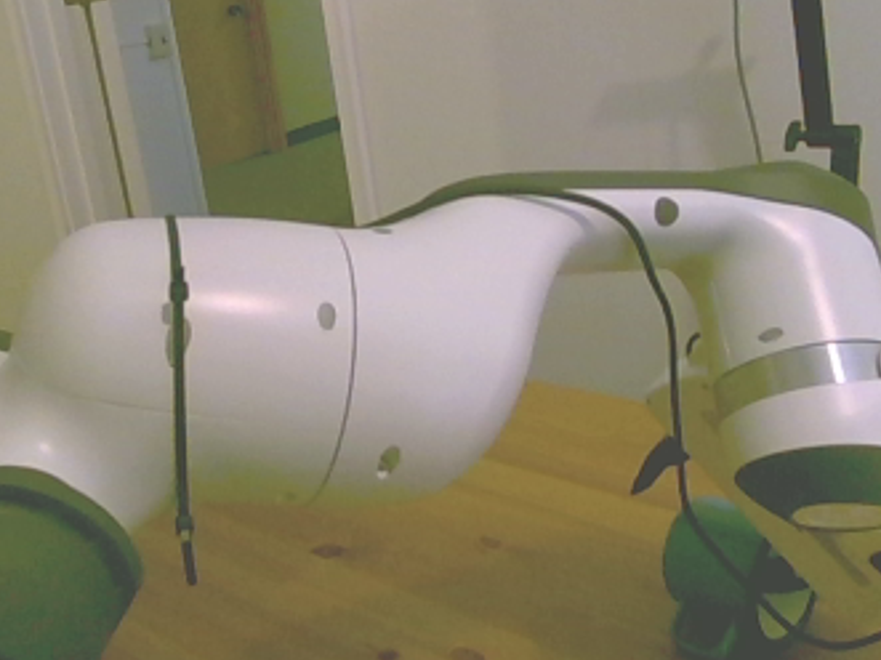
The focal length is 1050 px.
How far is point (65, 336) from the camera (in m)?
0.34
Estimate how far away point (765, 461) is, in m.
0.47
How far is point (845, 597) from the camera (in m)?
0.64
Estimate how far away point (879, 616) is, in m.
0.62
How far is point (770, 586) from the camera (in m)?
0.70
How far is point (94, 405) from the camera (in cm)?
34.5
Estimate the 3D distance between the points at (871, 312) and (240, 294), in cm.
30.2
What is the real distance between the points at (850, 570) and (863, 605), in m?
0.03
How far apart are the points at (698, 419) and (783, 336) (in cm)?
18.5
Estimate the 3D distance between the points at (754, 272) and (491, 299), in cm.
16.6
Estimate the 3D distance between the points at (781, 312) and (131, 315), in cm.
30.0
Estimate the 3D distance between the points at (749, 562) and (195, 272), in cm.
53.0
